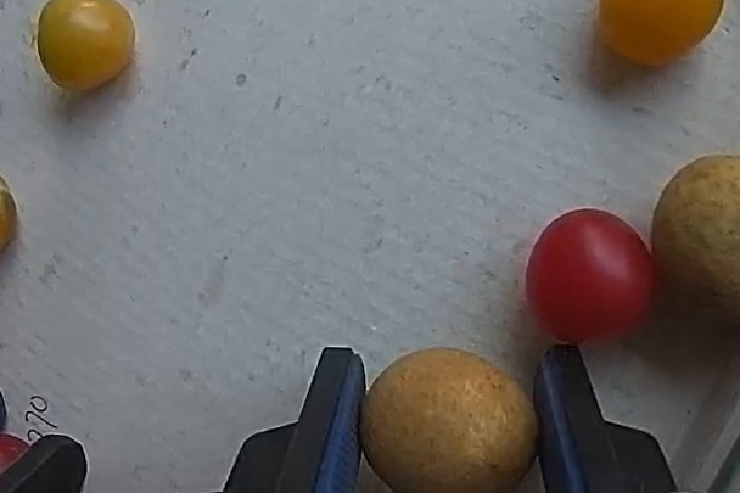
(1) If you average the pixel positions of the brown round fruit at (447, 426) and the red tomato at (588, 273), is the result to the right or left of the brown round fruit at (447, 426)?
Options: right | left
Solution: right
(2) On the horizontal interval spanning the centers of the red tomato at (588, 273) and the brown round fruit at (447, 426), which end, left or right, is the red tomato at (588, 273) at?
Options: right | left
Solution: right
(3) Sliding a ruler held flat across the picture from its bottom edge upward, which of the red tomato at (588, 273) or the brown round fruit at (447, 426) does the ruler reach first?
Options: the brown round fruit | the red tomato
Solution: the brown round fruit
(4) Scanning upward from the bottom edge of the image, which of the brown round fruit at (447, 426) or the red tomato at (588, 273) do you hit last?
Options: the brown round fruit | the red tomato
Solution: the red tomato
